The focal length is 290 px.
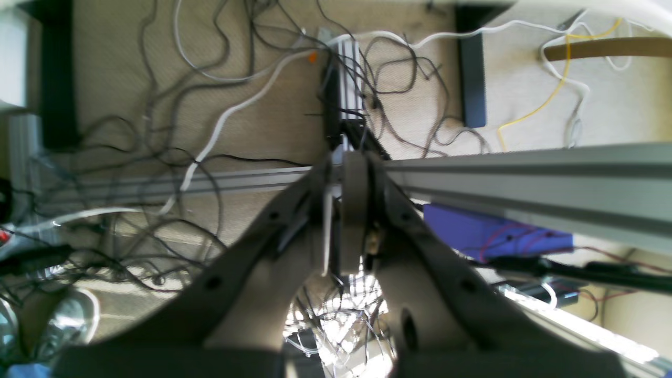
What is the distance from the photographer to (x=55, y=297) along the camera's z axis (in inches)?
26.41

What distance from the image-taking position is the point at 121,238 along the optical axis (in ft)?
2.358

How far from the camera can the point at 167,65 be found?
73.9cm

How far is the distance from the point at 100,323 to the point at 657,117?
211.5 centimetres

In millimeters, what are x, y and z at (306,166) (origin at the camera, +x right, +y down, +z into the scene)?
(-102, -74, 826)

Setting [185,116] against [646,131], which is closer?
[185,116]

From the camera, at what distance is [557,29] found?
3.486 ft

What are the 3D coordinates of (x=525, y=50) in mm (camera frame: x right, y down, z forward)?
(679, -525, 1045)

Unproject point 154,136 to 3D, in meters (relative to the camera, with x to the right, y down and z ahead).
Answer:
(-0.485, -0.144, 0.737)

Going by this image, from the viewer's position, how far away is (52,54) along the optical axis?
675 millimetres

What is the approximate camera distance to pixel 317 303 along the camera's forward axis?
858 millimetres

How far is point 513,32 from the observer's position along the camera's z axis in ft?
3.384

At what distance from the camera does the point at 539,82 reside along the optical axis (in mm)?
1065

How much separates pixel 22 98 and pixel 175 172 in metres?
0.365

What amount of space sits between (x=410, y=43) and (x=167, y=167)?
0.814 metres

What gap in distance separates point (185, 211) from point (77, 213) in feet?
0.733

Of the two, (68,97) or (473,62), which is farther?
(473,62)

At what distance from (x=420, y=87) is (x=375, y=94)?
15.9 cm

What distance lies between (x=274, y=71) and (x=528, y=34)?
0.941 meters

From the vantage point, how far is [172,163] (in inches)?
29.46

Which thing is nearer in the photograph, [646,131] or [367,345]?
[367,345]
